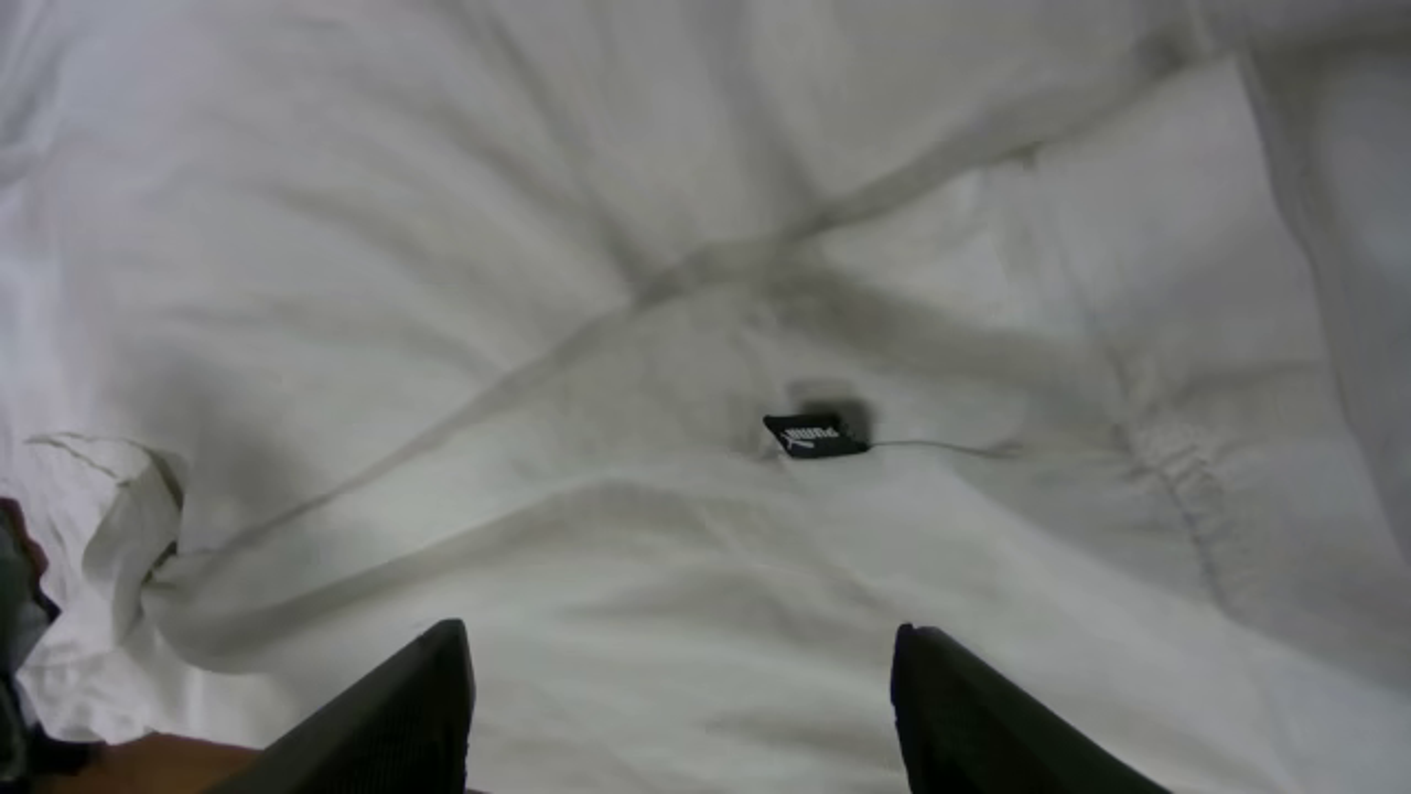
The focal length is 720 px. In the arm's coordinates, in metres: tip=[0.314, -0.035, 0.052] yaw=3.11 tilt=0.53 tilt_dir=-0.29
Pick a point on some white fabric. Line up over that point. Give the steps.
White fabric: at (389, 294)
Where the gripper would land: (852, 486)
Offset right in the picture ≈ -0.142 m
Offset up in the picture ≈ 0.028 m
Picture right, in the arm's axes = (cos(yaw), sin(yaw)) = (cos(3.11), sin(3.11)) = (-1.000, 0.032)
Picture up, in the arm's axes = (-sin(yaw), cos(yaw)) = (-0.032, -1.000)
Move = offset right × picture right + offset up × picture up = -0.142 × (-1.000, 0.032) + 0.028 × (-0.032, -1.000) = (0.141, -0.033) m
Target = tip + move = (0.314, -0.035) + (0.141, -0.033) = (0.455, -0.068) m
Distance to move = √(0.141² + (-0.033)²) = 0.145 m
Lined up already (within 0.02 m)? 0.145 ≥ 0.02, so no
